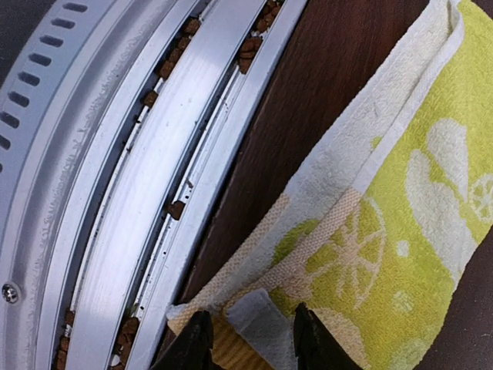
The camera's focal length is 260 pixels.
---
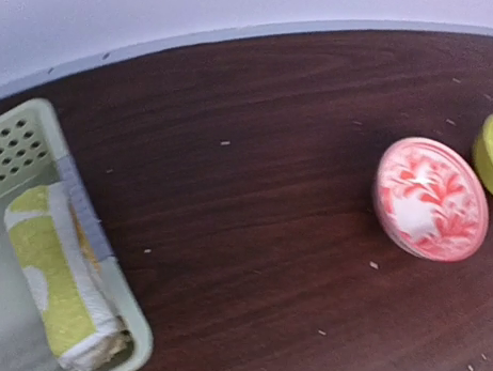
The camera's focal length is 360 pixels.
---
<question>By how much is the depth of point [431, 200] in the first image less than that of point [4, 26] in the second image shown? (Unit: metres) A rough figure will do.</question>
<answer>0.19 meters</answer>
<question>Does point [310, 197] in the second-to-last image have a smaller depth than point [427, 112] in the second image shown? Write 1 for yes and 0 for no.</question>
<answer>1</answer>
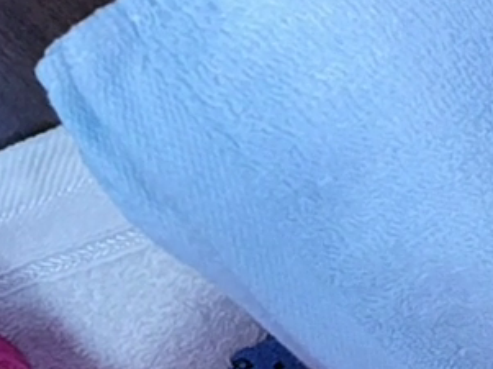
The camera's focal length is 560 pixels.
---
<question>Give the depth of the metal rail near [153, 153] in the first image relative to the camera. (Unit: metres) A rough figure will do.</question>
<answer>approximately 0.10 meters</answer>
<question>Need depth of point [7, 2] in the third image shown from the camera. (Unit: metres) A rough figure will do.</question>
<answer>approximately 0.11 meters</answer>
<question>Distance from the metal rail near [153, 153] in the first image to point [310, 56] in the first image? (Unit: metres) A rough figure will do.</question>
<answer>approximately 0.09 meters</answer>
